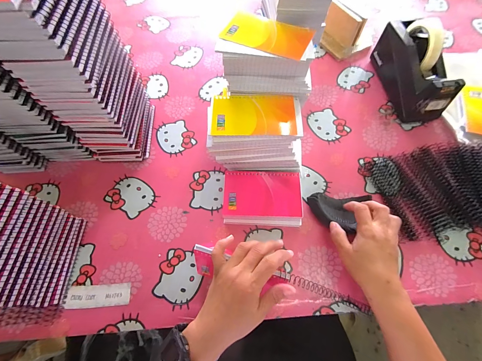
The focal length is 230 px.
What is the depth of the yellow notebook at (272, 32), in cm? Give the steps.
Edges: (225, 26), (307, 47)
Actual size: about 12.9 cm
Size in pixels = sqrt((307 - 225)^2 + (47 - 26)^2) = 85 px
Depth = focal length * actual size / size in pixels = 230 * 12.9 / 85 = 34.9 cm
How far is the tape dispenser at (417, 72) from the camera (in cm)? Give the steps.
Edges: (395, 20), (436, 119)
Actual size: about 21.4 cm
Size in pixels = sqrt((436 - 395)^2 + (119 - 20)^2) = 107 px
Depth = focal length * actual size / size in pixels = 230 * 21.4 / 107 = 46.0 cm
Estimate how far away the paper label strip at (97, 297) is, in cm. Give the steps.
Edges: (65, 299), (130, 295)
Actual size: about 10.2 cm
Size in pixels = sqrt((130 - 65)^2 + (299 - 295)^2) = 65 px
Depth = focal length * actual size / size in pixels = 230 * 10.2 / 65 = 36.1 cm
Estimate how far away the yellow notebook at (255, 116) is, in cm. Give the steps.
Edges: (210, 113), (300, 114)
Actual size: about 14.3 cm
Size in pixels = sqrt((300 - 210)^2 + (114 - 113)^2) = 90 px
Depth = focal length * actual size / size in pixels = 230 * 14.3 / 90 = 36.5 cm
